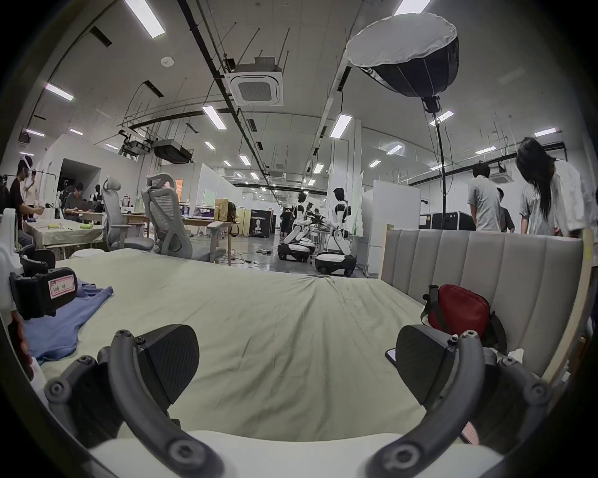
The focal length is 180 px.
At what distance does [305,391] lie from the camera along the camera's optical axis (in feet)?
0.810

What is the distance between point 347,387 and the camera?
25.8 cm

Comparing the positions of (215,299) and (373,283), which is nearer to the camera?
(215,299)

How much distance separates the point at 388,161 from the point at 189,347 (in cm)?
824.5

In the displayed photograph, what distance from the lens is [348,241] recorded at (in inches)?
128.69

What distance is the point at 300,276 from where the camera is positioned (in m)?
1.036

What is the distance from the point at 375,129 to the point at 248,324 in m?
7.387

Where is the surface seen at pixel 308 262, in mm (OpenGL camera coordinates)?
(206, -508, -3780)

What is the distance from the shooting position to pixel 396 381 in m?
0.258

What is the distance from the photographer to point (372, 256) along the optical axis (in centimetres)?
296.4

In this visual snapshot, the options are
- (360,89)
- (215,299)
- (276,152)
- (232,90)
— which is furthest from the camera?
(276,152)

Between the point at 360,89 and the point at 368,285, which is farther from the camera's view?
the point at 360,89

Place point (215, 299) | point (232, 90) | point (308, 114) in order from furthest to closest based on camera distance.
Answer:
point (308, 114)
point (232, 90)
point (215, 299)

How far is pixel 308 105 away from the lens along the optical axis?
4.632 metres

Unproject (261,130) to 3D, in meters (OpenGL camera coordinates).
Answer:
(-1.472, 4.290, -6.035)

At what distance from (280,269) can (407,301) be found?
2.515 metres

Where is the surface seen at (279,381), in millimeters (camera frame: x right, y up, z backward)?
(-37, -273, -269)

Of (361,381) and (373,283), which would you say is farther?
(373,283)

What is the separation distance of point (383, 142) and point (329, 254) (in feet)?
18.532

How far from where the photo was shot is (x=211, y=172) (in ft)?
21.205

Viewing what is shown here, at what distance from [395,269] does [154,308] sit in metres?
1.141

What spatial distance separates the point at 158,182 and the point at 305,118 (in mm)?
6247

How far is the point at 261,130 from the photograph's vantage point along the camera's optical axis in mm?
6085
